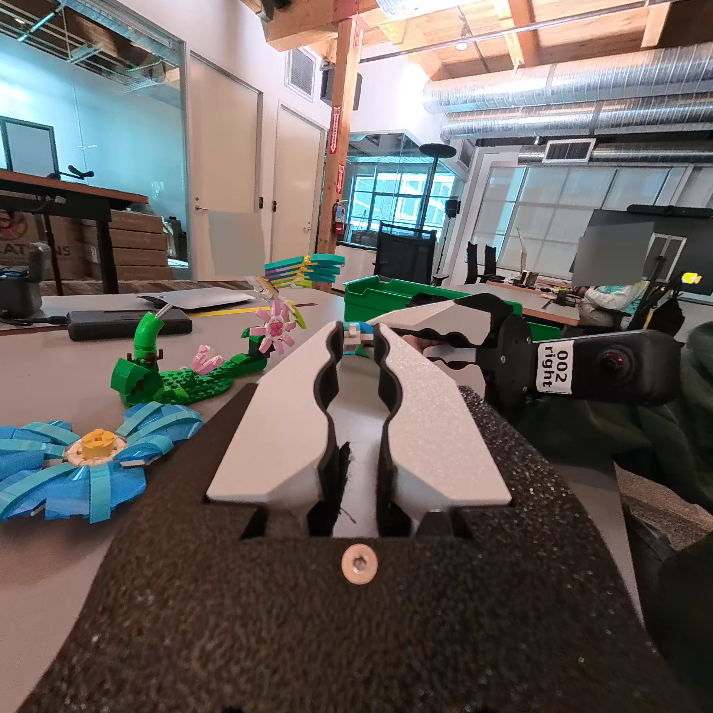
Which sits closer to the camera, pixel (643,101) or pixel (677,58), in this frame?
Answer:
Pixel (677,58).
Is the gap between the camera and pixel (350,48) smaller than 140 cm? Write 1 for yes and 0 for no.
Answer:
0
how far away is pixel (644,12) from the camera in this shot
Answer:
304 cm.
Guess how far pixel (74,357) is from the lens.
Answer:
32 cm.
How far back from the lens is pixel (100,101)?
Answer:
278 cm.
